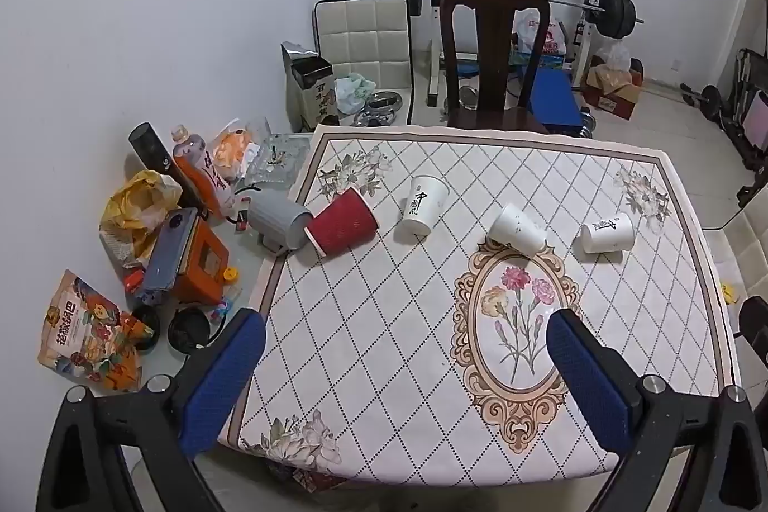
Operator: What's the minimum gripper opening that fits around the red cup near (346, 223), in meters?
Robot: 0.079 meters
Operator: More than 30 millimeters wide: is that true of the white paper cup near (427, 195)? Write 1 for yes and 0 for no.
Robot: 1
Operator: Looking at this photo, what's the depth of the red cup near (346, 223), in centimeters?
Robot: 55.0 centimeters
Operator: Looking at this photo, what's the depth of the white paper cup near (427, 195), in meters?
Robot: 0.577 meters
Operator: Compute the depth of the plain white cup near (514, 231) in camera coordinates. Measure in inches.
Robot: 20.8 inches
